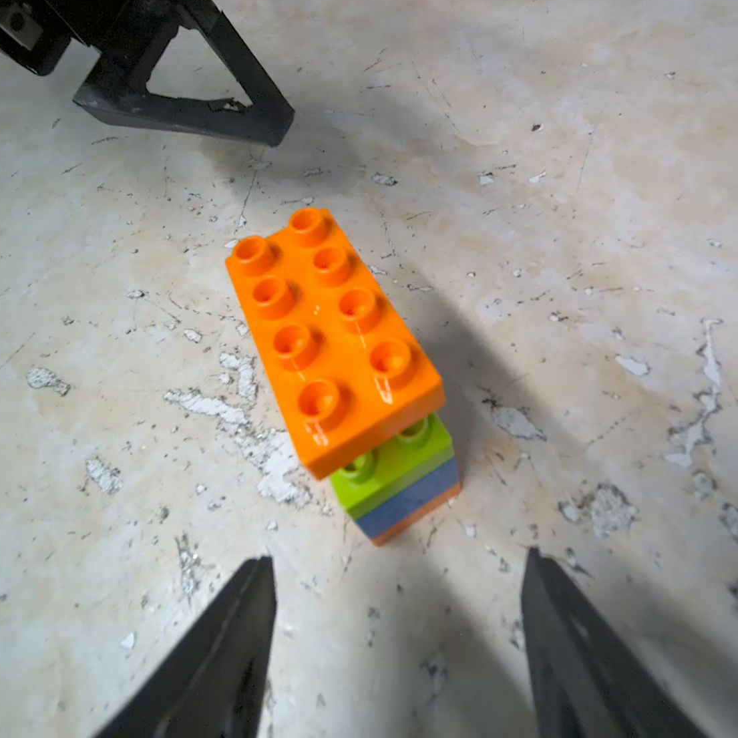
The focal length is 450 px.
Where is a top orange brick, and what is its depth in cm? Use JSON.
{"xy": [357, 385], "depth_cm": 9.1}
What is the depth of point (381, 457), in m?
0.11
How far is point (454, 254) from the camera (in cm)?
19.6
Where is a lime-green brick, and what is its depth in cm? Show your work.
Location: (415, 452)
Opposite edges: (338, 500), (447, 432)
Size in pixels = √((447 − 338)² + (500 − 432)²) = 128 px
Real size ≈ 3.1 cm
Depth = focal length × real size ÷ size in pixels = 450 × 3.1 ÷ 128 = 10.9 cm
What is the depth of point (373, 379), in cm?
9.0
